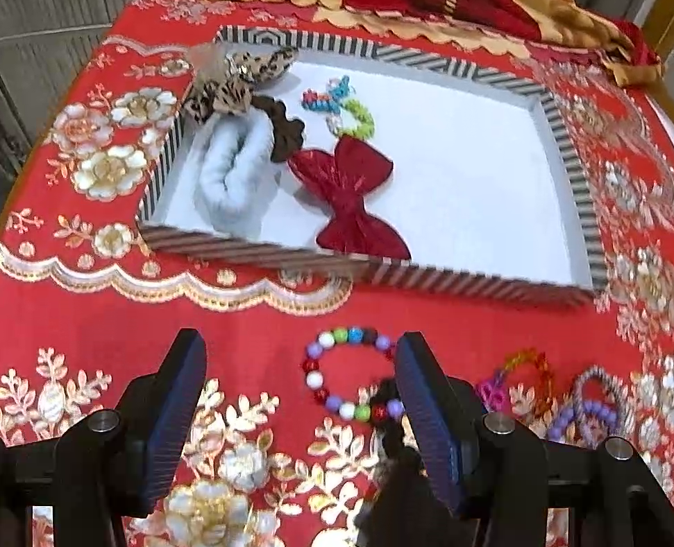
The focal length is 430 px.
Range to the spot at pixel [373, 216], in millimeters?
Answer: It's 289 millimeters away.
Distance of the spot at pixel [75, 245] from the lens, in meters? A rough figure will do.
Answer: Depth: 0.26 meters.
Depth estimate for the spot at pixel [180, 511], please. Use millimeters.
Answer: It's about 205 millimeters away.
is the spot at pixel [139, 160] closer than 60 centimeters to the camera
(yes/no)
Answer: Yes.
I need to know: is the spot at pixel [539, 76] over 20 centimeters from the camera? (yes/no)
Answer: Yes.
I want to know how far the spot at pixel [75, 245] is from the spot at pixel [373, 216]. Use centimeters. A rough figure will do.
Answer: Somewhere around 21 centimeters.
